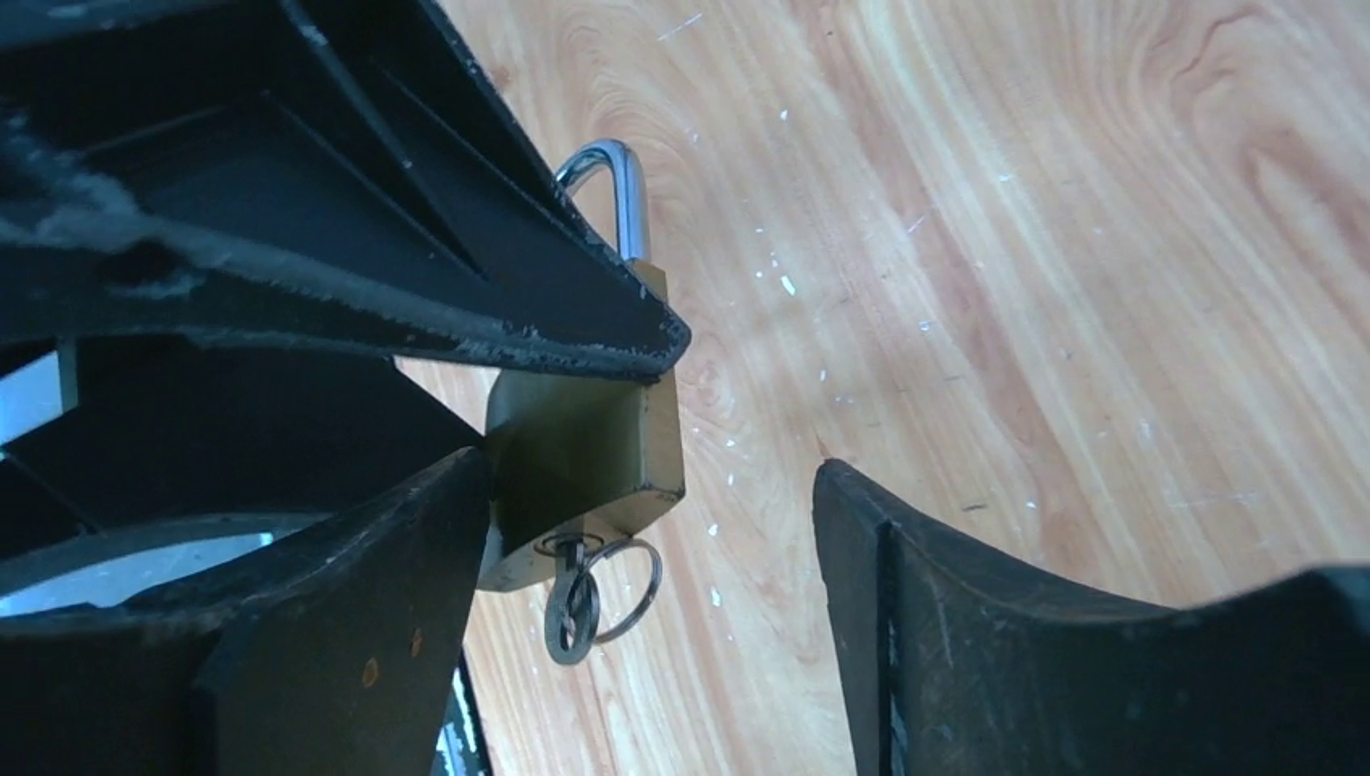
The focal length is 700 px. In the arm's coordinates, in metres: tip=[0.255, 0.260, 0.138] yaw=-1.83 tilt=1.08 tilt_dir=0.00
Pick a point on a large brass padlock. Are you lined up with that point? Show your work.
Large brass padlock: at (582, 432)
Going straight down, the gripper lands at: (650, 467)
Error right in the picture ≈ -0.002 m
Error up in the picture ≈ 0.006 m
Picture right, in the arm's axes = (cos(yaw), sin(yaw)) = (cos(-1.83), sin(-1.83)) = (-0.256, -0.967)
Picture up, in the arm's axes = (-sin(yaw), cos(yaw)) = (0.967, -0.256)
Move = error right * picture right + error up * picture up = -0.002 * (-0.256, -0.967) + 0.006 * (0.967, -0.256) = (0.006, 0.000) m
New position = tip + move = (0.255, 0.260) + (0.006, 0.000) = (0.261, 0.260) m
Distance to move = sqrt(0.006^2 + 0.000^2) = 0.006 m
Lined up (within 0.02 m)? 0.006 < 0.02, so yes
